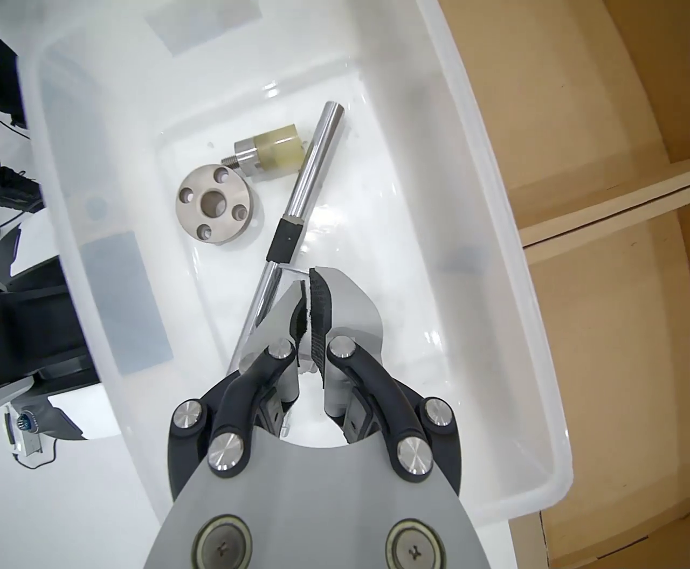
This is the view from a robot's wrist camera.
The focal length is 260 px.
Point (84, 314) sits 4.8 inches from the camera.
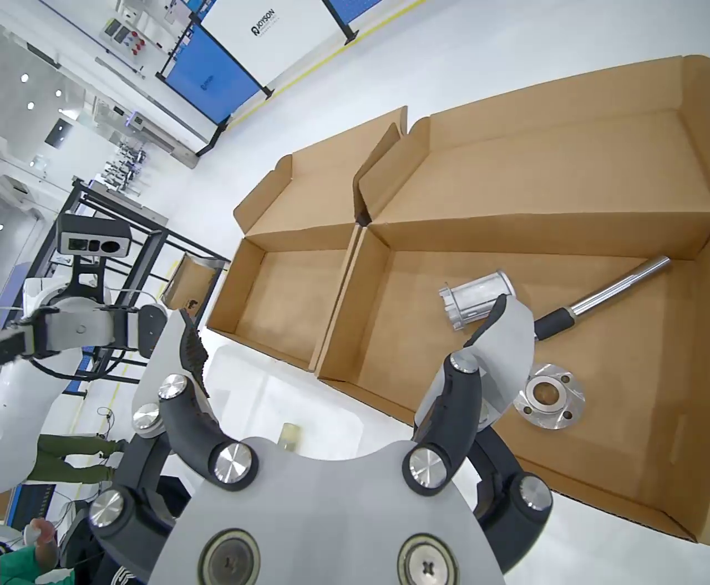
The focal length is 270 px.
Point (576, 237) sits 9.2 inches from the camera.
